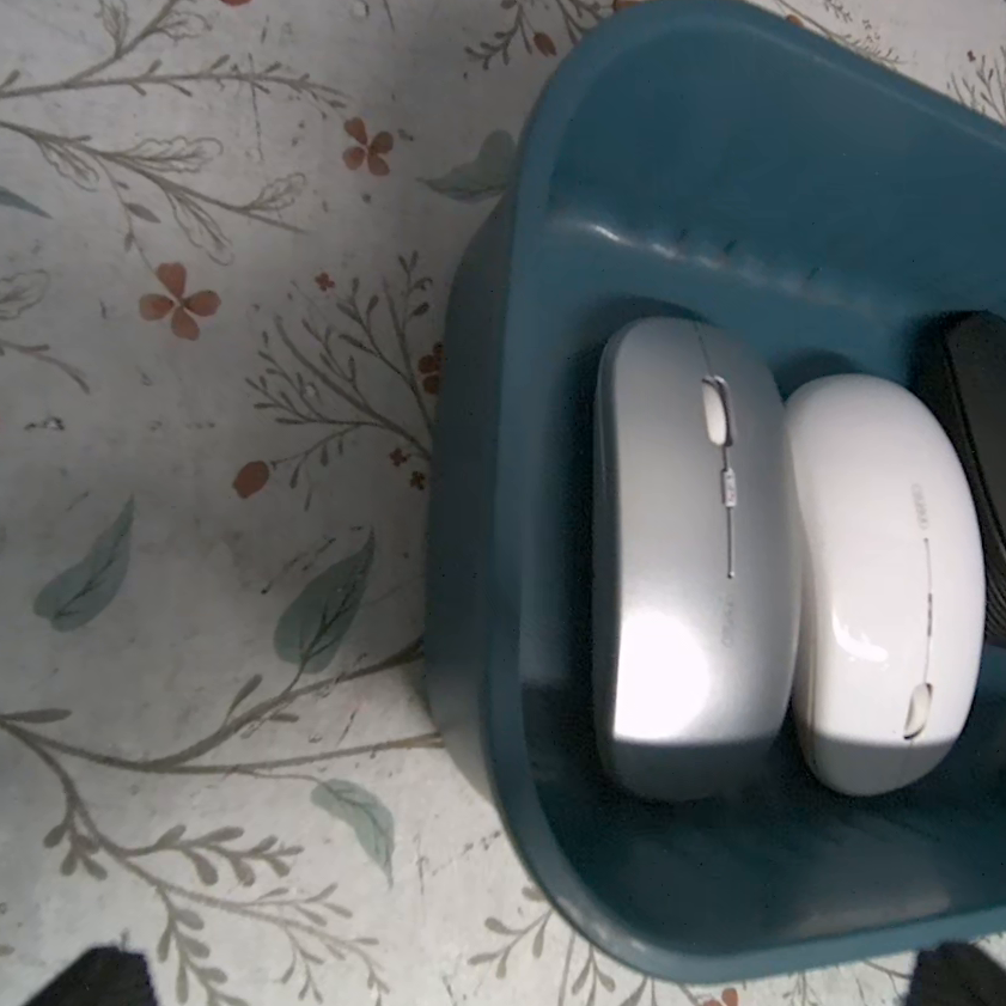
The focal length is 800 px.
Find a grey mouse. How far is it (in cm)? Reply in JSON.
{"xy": [691, 452], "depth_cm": 18.6}
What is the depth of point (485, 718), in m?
0.119
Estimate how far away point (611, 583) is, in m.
0.180
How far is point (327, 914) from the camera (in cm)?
17.1
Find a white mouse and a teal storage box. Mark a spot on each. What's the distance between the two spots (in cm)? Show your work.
White mouse: at (891, 542), depth ≈ 20.6 cm
Teal storage box: at (748, 183), depth ≈ 19.4 cm
Gap across the image ≈ 9.1 cm
Depth gap = 20.6 − 19.4 = 1.2 cm
Distance = √(gap across the image² + depth gap²) = √(9.1² + 1.2²) = 9.2 cm
